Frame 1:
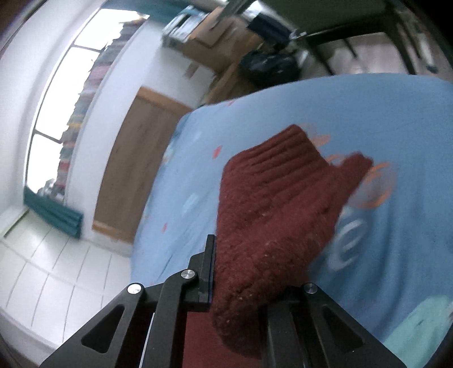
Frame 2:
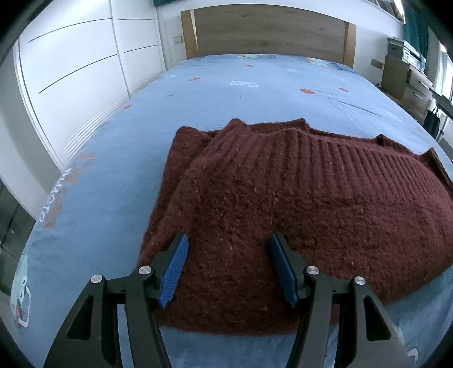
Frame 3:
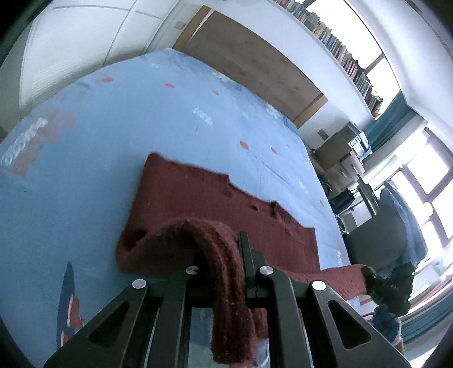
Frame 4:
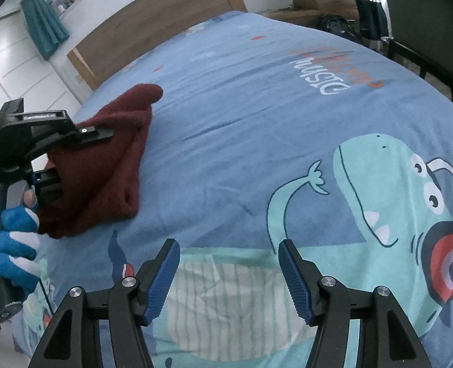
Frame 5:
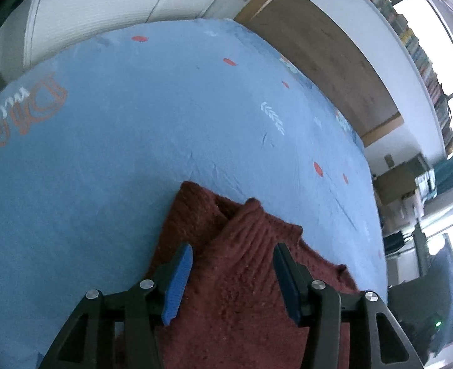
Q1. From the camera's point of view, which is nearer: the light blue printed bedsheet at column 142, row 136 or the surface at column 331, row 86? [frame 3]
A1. The light blue printed bedsheet at column 142, row 136

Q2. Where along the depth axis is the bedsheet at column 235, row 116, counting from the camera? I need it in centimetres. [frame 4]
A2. 23.6 cm

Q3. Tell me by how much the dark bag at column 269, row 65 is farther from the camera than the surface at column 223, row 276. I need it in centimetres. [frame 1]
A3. 92.6 cm

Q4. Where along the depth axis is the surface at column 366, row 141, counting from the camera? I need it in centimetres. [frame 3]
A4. 146.9 cm

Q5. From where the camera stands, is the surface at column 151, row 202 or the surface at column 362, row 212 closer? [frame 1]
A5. The surface at column 362, row 212

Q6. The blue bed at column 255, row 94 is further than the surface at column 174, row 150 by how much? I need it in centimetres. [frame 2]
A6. 19.2 cm

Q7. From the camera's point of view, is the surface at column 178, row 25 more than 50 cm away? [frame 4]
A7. Yes

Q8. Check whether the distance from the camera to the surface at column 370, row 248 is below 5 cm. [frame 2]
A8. No

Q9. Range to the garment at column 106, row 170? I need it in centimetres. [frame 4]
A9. 20.4 cm

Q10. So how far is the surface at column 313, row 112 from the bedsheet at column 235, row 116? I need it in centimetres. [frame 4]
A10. 9.6 cm

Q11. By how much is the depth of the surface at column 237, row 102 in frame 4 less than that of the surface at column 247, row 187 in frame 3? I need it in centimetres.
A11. 23.1 cm

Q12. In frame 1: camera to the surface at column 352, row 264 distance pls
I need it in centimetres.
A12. 10.2 cm

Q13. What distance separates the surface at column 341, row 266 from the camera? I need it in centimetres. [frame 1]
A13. 11.0 cm

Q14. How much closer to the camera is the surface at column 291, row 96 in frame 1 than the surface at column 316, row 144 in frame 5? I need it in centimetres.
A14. 31.4 cm

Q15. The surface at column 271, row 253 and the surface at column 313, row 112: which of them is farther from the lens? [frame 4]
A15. The surface at column 313, row 112

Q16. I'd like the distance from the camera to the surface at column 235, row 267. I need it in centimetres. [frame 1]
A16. 7.9 cm

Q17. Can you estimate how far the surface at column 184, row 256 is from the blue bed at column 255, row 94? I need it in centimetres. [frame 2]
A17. 41.4 cm

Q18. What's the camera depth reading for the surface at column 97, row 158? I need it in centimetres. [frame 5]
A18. 18.1 cm

